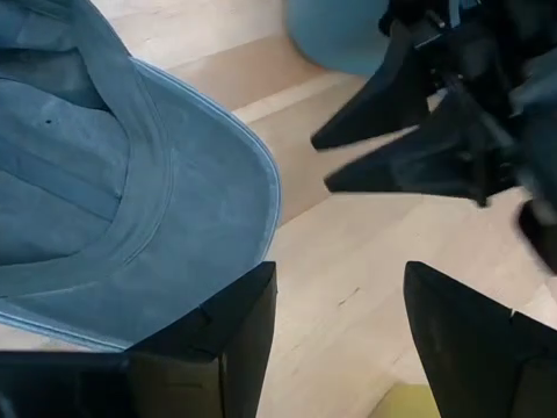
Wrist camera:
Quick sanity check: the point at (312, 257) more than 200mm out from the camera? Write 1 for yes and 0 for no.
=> 1
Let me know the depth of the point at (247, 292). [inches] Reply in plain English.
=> The distance between the lens and the point at (247, 292) is 3.2in.
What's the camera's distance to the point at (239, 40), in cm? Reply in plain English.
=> Relative to the camera, the point at (239, 40) sits at a depth of 30.1cm.
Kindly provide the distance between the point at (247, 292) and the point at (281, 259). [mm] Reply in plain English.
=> Straight-line distance, the point at (247, 292) to the point at (281, 259): 192mm.
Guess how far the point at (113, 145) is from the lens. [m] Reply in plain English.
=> The z-distance from the camera to the point at (113, 145) is 0.226m.
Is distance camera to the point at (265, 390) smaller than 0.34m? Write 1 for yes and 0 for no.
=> 1
